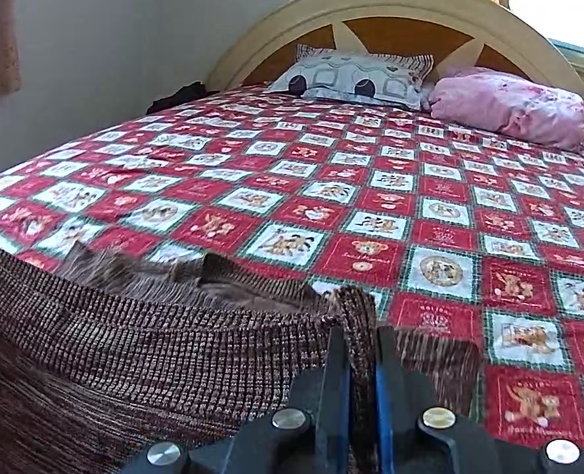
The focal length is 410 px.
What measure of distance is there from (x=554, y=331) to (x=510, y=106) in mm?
1073

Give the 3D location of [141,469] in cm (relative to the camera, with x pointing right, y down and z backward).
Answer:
(-3.0, 4.3, -6.3)

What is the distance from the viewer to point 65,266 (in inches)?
16.16

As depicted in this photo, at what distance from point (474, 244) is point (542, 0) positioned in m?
1.598

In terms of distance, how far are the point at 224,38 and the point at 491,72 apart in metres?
1.303

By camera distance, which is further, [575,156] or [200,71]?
[200,71]

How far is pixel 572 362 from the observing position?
30.1 cm

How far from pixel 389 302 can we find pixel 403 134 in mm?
767

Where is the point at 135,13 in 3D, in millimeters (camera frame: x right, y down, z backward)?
(-907, -1202, -1857)

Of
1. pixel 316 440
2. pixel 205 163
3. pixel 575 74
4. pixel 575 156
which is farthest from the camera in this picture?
pixel 575 74

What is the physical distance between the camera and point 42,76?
4.712 ft

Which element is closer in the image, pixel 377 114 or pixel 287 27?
pixel 377 114

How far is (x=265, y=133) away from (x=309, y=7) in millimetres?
1030

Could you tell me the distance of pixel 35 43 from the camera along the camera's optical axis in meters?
1.342

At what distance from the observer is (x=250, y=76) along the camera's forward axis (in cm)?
187.0

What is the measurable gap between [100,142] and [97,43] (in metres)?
1.163

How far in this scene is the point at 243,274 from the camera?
0.426 meters

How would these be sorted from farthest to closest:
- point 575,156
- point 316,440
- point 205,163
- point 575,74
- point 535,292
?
point 575,74, point 575,156, point 205,163, point 535,292, point 316,440

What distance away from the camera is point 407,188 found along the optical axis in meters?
0.682

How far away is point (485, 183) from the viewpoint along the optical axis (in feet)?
2.358

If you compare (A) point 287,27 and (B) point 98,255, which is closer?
(B) point 98,255

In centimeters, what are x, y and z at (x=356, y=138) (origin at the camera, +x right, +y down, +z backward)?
(15.5, -24.2, -96.7)

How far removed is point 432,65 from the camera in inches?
60.29
